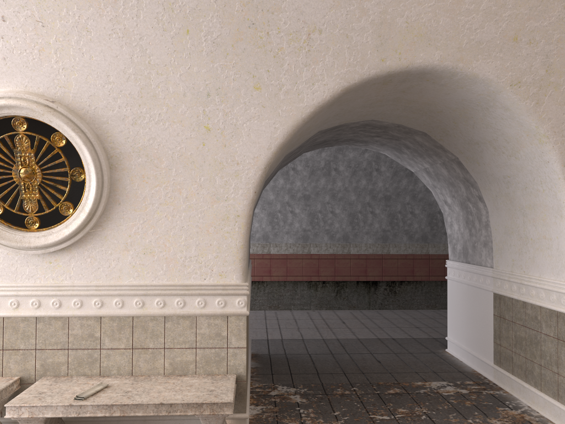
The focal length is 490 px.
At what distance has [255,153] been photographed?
149 inches

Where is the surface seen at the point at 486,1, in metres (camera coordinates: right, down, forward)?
(1.36, -1.41, 3.27)

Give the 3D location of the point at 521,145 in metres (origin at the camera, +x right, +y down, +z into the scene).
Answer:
(2.05, -0.57, 4.20)

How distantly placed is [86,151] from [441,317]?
739 centimetres

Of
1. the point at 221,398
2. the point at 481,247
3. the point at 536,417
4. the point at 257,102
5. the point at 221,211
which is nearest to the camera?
the point at 221,398

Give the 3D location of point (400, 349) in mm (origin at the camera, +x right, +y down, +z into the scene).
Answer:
(1624, 1882, 6715)

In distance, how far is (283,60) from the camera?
11.4 ft

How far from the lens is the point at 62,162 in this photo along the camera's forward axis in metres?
4.20

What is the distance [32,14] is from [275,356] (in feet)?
15.4

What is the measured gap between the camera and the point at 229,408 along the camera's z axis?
3323 mm

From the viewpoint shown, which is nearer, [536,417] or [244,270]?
[244,270]

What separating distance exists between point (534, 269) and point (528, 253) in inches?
6.6

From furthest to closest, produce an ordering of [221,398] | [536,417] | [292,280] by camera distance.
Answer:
[292,280] > [536,417] > [221,398]

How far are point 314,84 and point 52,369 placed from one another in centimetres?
299

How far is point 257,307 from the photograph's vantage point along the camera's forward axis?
12.2 m

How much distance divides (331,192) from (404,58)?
8462mm

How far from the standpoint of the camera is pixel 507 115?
3953 mm

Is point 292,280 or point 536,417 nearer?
point 536,417

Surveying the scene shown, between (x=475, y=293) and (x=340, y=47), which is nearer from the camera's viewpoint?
(x=340, y=47)

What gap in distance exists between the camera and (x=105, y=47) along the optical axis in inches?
132

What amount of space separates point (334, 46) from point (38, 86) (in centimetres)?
212

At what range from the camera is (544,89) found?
12.0ft

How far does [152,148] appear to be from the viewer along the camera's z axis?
12.2 feet
